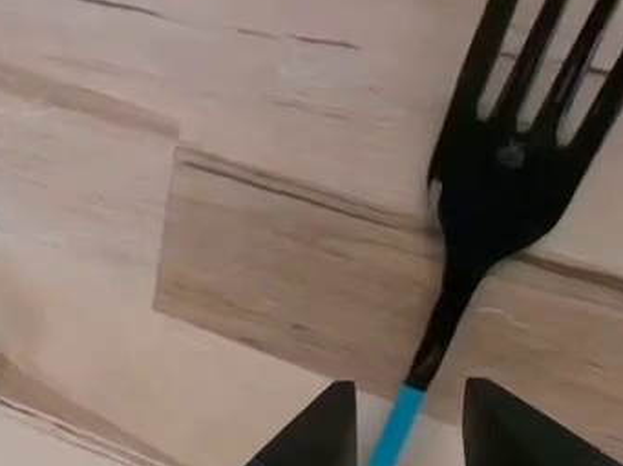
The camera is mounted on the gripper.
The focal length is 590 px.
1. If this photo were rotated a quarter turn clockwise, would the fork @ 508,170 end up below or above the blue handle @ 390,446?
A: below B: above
A
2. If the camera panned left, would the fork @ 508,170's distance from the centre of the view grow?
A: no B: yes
B
